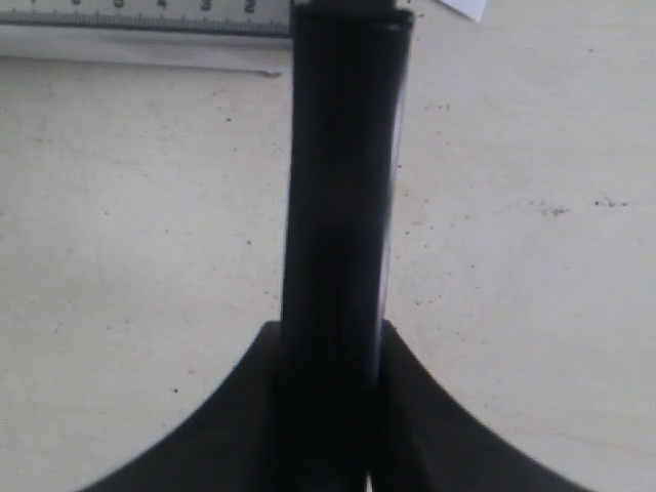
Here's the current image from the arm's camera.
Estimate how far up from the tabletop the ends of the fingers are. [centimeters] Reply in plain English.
The tips are 3.6 cm up.
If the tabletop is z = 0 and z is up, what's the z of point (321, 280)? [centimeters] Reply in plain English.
It's 7.2 cm up.
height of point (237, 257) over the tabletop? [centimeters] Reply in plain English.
Its height is 0.0 cm.
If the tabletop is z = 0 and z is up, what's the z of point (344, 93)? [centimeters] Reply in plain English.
It's 7.4 cm up.
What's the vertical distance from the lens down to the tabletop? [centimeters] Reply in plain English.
It's 15.0 cm up.
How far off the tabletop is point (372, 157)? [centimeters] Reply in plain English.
Its height is 7.2 cm.
